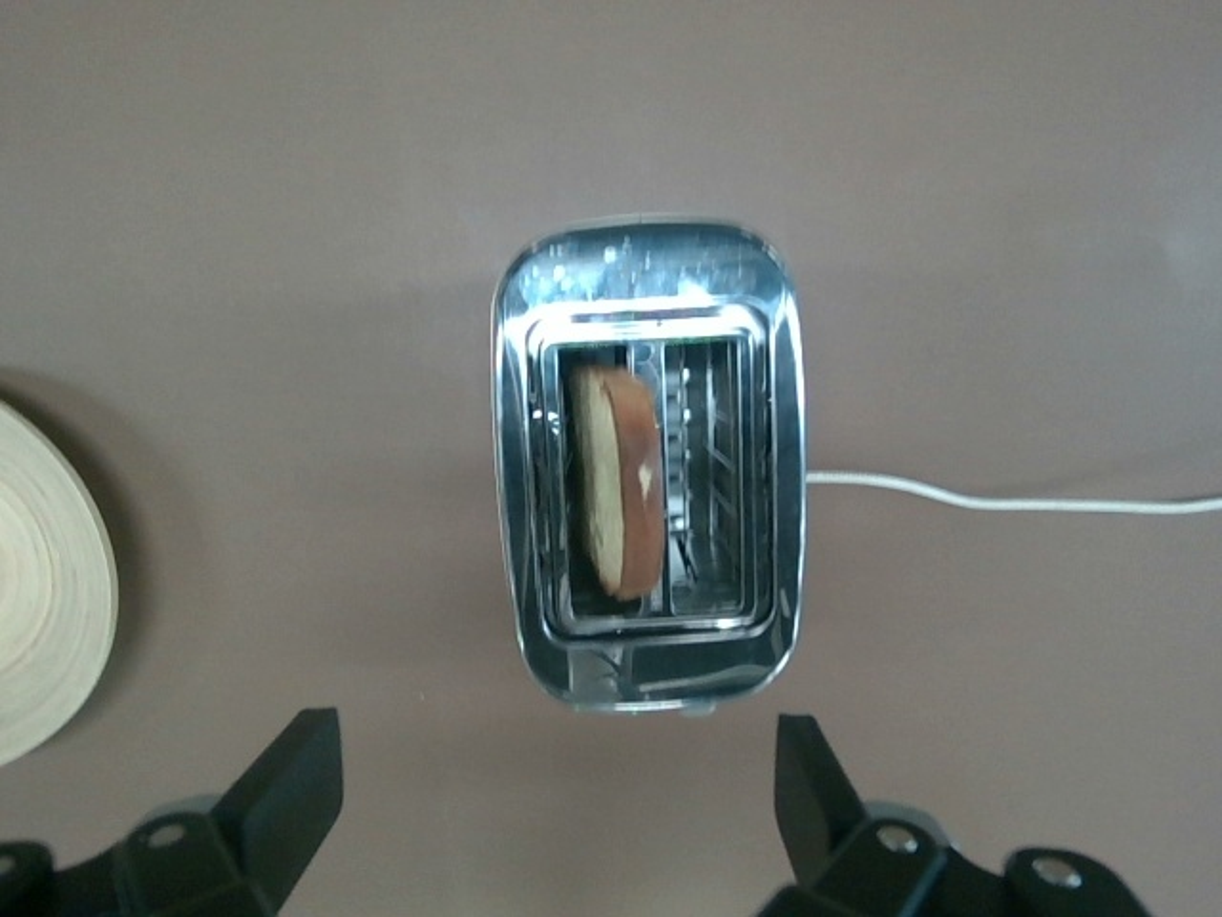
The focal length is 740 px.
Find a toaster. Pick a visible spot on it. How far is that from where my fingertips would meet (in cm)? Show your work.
Where the fingertips would meet: at (567, 730), depth: about 16.4 cm
Toaster: at (684, 304), depth: about 35.5 cm
Ahead = object depth - fingertip depth = 35.5 - 16.4 = 19.1 cm
Right of the fingertips: about 4.4 cm
Down from the fingertips: about -13.5 cm
Distance = sqrt(ahead^2 + right^2 + down^2) = sqrt(19.1^2 + 4.4^2 + (-13.5)^2) = 23.8 cm
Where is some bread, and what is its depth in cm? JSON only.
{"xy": [613, 402], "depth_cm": 32.2}
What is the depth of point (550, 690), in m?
0.385
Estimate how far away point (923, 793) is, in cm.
60.1
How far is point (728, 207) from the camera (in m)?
0.525
